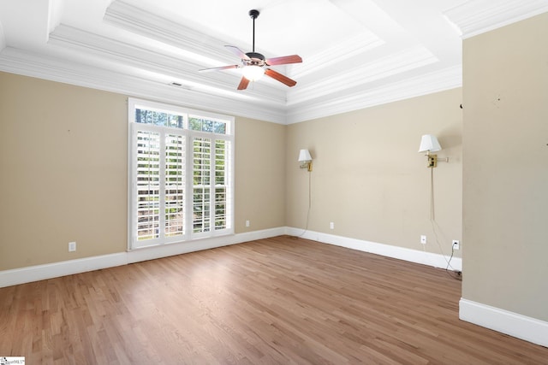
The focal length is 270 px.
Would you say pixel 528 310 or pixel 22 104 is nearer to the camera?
pixel 528 310

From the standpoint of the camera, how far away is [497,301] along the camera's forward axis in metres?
2.25

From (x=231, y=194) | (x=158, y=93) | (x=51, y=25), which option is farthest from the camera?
(x=231, y=194)

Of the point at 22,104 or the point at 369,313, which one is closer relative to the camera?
the point at 369,313

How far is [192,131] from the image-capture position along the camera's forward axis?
4633mm

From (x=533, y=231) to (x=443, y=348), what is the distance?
1.17 metres

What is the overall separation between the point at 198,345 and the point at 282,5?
3.41m

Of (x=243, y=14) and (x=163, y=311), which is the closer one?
(x=163, y=311)

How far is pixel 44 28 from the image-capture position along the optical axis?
2.70m

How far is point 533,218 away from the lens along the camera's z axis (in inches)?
82.7

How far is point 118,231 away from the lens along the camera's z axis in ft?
12.9

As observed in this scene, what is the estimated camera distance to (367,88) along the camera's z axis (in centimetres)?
443

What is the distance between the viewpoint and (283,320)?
2.38m

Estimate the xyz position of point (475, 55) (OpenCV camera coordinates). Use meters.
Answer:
(1.81, -1.15, 2.38)

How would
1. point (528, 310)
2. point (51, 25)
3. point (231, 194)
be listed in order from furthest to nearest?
point (231, 194) → point (51, 25) → point (528, 310)

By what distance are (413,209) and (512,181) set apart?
78.1 inches

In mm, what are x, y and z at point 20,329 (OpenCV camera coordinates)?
(-2121, 1235, 2223)

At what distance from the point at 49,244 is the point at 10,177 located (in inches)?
36.7

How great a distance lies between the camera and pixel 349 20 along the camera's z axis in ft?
10.5

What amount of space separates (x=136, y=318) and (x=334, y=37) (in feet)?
13.2

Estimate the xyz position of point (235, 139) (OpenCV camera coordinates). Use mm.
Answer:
(-775, -852, 5273)

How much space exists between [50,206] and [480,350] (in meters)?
4.74

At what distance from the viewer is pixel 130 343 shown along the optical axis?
2.05 metres
